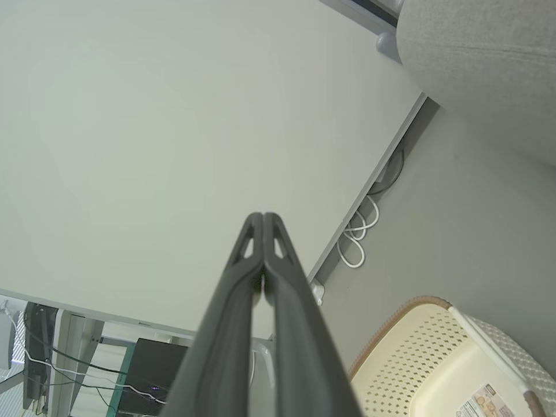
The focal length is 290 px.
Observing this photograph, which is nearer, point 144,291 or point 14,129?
point 14,129

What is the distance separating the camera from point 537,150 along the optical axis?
27.9 centimetres

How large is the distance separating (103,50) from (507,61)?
0.626 metres

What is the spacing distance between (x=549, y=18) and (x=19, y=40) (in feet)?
2.463

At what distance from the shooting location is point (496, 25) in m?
0.212

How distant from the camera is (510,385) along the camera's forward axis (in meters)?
0.404

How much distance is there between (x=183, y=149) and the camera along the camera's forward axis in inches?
25.09

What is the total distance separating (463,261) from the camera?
543 millimetres

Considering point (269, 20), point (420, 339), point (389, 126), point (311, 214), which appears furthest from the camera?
point (311, 214)

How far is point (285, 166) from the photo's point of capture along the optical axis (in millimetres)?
698

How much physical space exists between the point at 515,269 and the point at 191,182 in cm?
64.9

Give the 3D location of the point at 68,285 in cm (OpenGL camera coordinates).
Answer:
(-58.8, -21.7, -75.9)

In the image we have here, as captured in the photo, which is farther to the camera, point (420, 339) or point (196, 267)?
point (196, 267)

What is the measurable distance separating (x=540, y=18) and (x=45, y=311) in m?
1.179

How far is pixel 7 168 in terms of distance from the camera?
0.586 metres

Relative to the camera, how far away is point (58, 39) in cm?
49.7

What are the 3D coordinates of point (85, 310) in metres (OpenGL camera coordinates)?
(-0.573, -0.304, -0.807)

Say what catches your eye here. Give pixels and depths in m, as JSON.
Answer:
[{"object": "basket", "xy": [435, 359], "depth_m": 0.493}]
